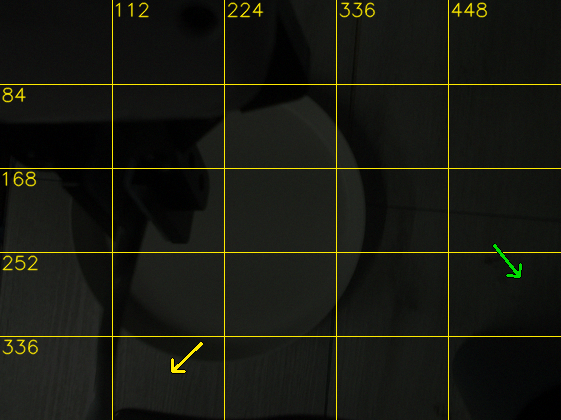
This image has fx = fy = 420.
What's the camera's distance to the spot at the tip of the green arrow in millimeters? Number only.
342

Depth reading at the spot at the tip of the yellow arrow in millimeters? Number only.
382

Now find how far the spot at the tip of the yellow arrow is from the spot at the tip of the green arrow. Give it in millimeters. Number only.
314

